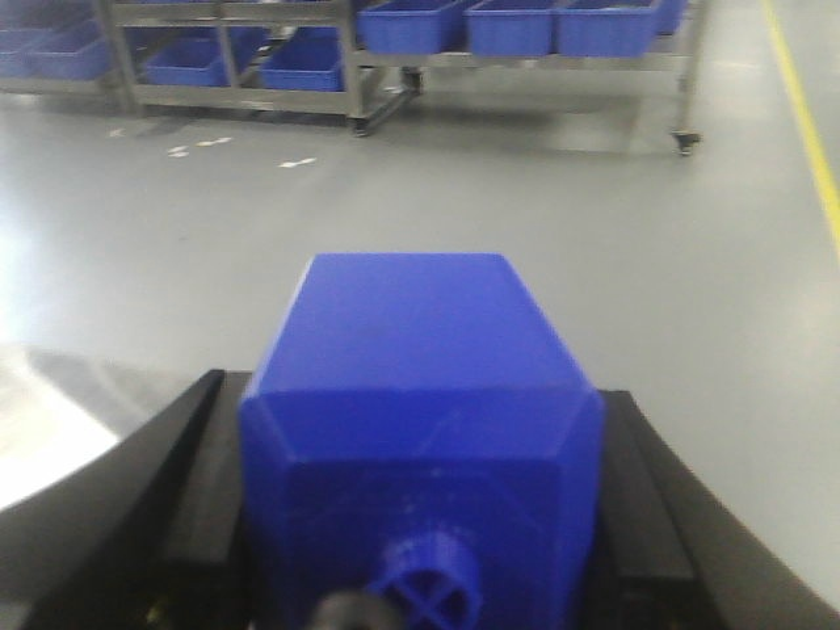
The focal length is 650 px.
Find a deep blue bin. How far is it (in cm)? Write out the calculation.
Position in the image: (593, 26)
Opposite edges: (557, 28), (656, 28)
Span in pixels = 656 − 557 = 99 px
Real span ≈ 34.8 cm
Depth = focal length × real span ÷ span in pixels = 650 × 34.8 ÷ 99 = 228.5 cm
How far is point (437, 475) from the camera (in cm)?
7.7
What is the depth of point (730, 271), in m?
1.87
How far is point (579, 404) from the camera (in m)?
0.08
